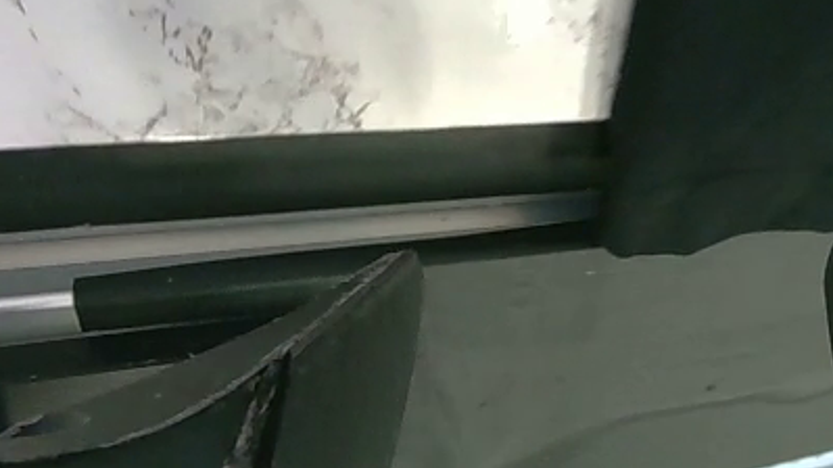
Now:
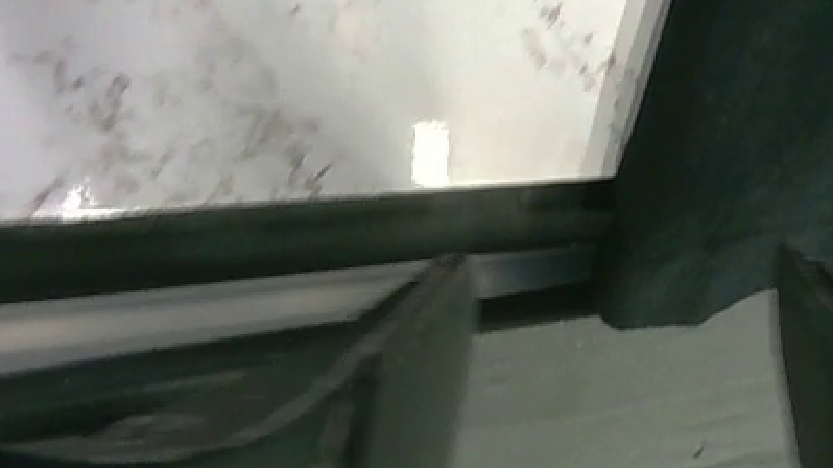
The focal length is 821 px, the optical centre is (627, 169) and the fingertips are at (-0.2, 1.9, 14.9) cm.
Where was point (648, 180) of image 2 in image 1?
[634, 120]
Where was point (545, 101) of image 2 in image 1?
[542, 51]
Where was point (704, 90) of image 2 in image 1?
[675, 40]
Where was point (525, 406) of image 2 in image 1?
[546, 328]
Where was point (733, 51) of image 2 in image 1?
[700, 7]
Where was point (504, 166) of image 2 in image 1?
[511, 107]
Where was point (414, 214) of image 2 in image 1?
[441, 152]
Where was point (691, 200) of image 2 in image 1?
[676, 140]
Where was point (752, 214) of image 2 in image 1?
[732, 154]
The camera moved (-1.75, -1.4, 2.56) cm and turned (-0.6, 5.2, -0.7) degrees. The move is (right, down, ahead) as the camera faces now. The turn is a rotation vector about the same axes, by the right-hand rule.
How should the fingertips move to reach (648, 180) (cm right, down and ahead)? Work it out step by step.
Match in image 1: (634, 120)
Lens distortion: small
Without the rotation = (634, 120) rotated by (0.6, -5.2, 0.7) degrees = (560, 111)
Parallax in x = 560 − 648 = -88 px
Pixels from centre = 560 − 627 = -67 px
Depth = (focal length × move right − pixels from centre × move ahead) ÷ parallax = (821 × (-1.75) − (-67) × 2.56) ÷ (-88) = (-1436.75 − (-171.52)) ÷ (-88) = -1265.23 ÷ (-88) = 14.4 cm
Right of the camera = (x − centre x) × depth ÷ focal length = (648 − 627) × 14.4 ÷ 821 = 0.4 cm
Down from the camera = (y − centre y) × depth ÷ focal length = (180 − 169) × 14.4 ÷ 821 = 0.2 cm
Offset = (right, down, depth) − fingertips = (0.4, 0.2, 14.4) − (-0.2, 1.9, 14.9) = (0.6, -1.7, -0.5) cm
Between the fingers? maybe
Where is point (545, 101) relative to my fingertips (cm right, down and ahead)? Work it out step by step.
Match in image 1: (542, 51)
Lens distortion: small
Without the rotation = (542, 51) rotated by (0.6, -5.2, 0.7) degrees = (467, 39)
Parallax in x = 467 − 545 = -78 px
Pixels from centre = 467 − 627 = -160 px
Depth = (focal length × move right − pixels from centre × move ahead) ÷ parallax = (821 × (-1.75) − (-160) × 2.56) ÷ (-78) = (-1436.75 − (-409.6)) ÷ (-78) = -1027.15 ÷ (-78) = 13.2 cm
Right of the camera = (x − centre x) × depth ÷ focal length = (545 − 627) × 13.2 ÷ 821 = -1.3 cm
Down from the camera = (y − centre y) × depth ÷ focal length = (101 − 169) × 13.2 ÷ 821 = -1.1 cm
Offset = (right, down, depth) − fingertips = (-1.3, -1.1, 13.2) − (-0.2, 1.9, 14.9) = (-1.1, -3.0, -1.7) cm
Between the fingers? no
